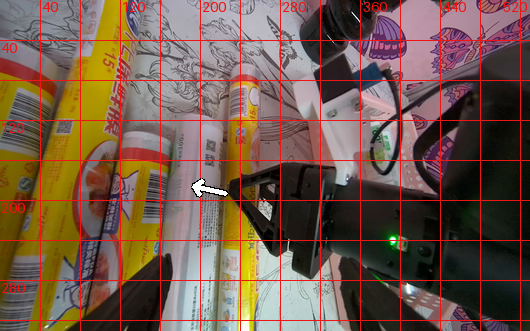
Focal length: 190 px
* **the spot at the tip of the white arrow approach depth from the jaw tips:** 3 in.
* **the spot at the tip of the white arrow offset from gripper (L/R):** Left by 2 in.
